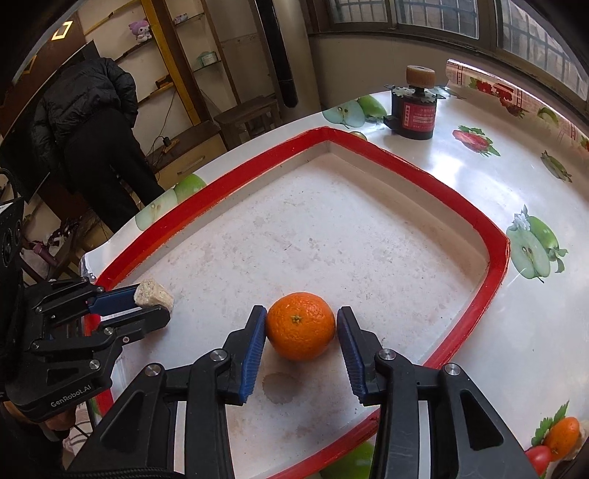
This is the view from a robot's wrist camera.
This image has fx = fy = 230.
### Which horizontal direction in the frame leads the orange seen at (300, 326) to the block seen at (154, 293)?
left

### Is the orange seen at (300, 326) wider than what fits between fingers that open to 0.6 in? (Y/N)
Y.

